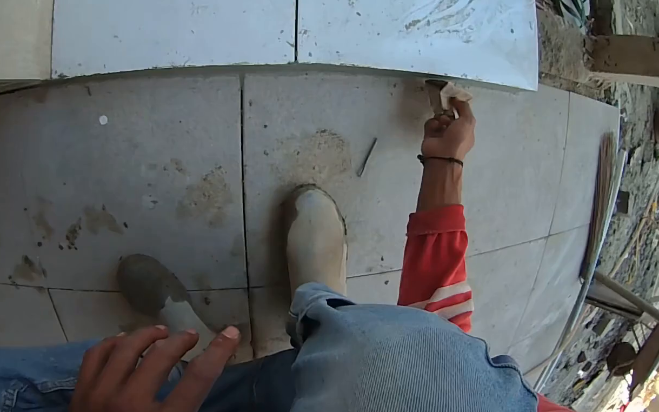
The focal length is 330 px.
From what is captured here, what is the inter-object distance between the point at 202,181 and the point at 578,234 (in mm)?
1110

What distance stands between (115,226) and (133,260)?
6.4cm

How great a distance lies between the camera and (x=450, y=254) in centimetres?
42.0

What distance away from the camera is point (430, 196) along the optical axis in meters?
0.46

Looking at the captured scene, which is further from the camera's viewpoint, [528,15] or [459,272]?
[528,15]

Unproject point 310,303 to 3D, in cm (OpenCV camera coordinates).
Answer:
(-2.0, 10.8, 35.9)

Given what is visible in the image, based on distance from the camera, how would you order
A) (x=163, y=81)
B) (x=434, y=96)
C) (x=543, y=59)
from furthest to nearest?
(x=543, y=59) → (x=434, y=96) → (x=163, y=81)

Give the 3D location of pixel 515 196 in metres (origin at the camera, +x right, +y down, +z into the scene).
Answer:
(0.445, -0.015, 0.703)

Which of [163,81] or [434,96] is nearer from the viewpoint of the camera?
[163,81]

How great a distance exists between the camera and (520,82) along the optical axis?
545 mm

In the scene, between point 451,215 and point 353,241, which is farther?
point 353,241

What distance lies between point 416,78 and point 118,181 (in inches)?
20.70

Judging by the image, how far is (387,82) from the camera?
20.55 inches

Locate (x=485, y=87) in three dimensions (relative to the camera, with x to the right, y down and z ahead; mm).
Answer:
(315, -229, 580)

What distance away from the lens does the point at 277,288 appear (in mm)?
578

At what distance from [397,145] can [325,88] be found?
0.16 meters

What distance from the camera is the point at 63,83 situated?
1.223 feet

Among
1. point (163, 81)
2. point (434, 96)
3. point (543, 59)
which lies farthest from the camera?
point (543, 59)

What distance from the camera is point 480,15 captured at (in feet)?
1.56

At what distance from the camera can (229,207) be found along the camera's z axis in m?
0.51

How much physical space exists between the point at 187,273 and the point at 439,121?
0.49 meters

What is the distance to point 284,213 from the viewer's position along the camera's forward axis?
0.54m

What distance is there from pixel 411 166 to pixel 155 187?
0.43m
